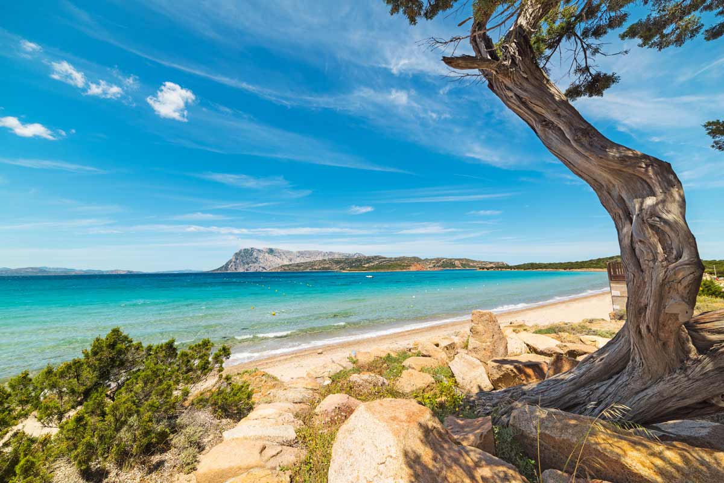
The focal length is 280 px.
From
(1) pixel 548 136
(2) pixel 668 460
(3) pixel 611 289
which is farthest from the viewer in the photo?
(3) pixel 611 289

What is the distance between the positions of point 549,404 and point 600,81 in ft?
20.5

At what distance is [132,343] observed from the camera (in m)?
5.75

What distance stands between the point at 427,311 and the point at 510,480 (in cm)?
2453

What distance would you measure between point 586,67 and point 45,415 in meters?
11.1

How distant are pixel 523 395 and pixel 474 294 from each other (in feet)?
130

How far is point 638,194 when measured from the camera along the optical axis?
359 centimetres

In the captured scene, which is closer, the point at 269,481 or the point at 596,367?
the point at 269,481

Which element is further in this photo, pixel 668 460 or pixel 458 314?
pixel 458 314

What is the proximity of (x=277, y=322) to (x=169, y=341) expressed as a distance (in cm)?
1601

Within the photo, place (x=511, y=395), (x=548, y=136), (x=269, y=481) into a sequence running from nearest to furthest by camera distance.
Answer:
(x=269, y=481) < (x=548, y=136) < (x=511, y=395)

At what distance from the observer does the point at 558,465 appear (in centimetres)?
320

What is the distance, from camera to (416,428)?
2.95 m

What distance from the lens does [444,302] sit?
108 ft

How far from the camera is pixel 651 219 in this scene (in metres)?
3.32

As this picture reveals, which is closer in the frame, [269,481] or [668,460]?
[668,460]

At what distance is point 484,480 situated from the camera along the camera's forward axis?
8.81 feet

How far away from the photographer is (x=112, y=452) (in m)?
3.83

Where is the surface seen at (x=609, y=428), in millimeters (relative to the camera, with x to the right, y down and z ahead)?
(2806, 2116, 3229)

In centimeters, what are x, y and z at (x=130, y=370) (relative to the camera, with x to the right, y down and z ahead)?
(-443, 246, 544)

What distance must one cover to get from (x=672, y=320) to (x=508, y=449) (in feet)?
8.08

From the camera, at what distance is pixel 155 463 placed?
4090mm

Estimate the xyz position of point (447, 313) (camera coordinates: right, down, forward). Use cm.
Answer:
(775, 650, 2569)
